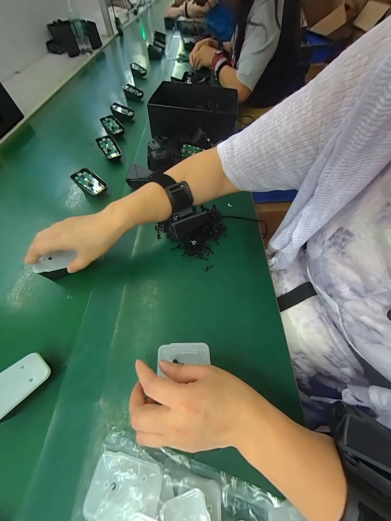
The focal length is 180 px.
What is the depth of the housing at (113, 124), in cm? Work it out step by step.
Edges: (106, 116), (118, 135)
True size ≈ 6.8 cm
Size in the image = √((118 − 106)² + (135 − 116)²) = 22 px
Depth = focal length × true size / size in the image = 180 × 6.8 / 22 = 55.6 cm
